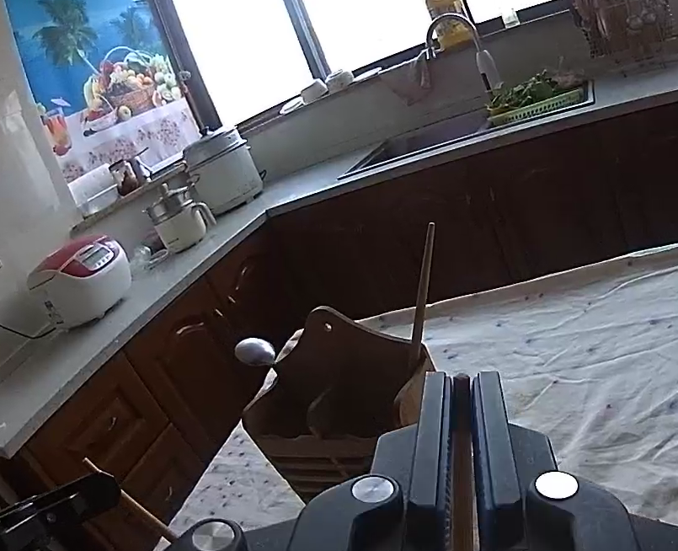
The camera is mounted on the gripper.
### Need to know the nearer one: pixel 429,431 or the holder @ 343,398.
pixel 429,431

### Could you check if pixel 648,122 is closer to the camera than 1400 mm? (yes/no)
Yes

### How far off is pixel 541,485 from whoever took this picture, in millimetres? Leave out the unit.
73

### pixel 288,385 or pixel 387,108 nearer to camera
pixel 288,385

### Checking: how far is pixel 540,283 from my camera right now, in millimetres? Leave out the unit.
607

### How far off is pixel 569,83 from whoever took this picture, in millimetres? Leave out the unit.
1379

### Report the point-to-point distance between the holder @ 343,398 and pixel 569,83. Use millimetres. Leave out the unit.
1376

